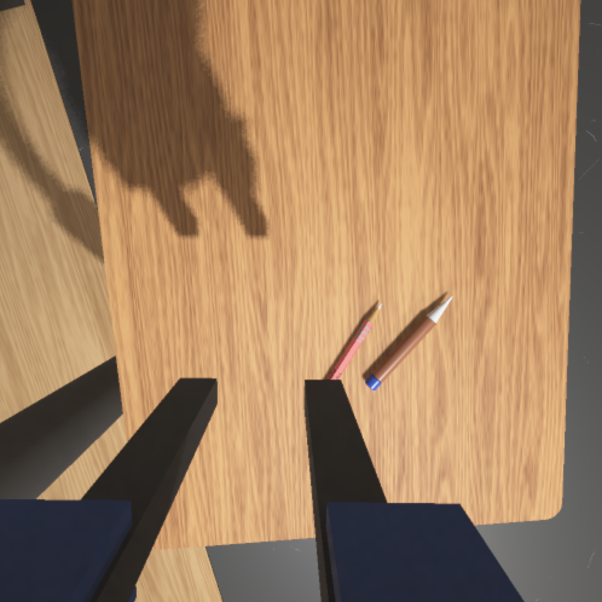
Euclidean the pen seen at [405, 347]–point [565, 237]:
14.6 centimetres.
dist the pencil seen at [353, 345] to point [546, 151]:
19.8 centimetres.
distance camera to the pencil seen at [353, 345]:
23.9 centimetres.
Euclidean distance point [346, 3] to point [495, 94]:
12.1 centimetres.
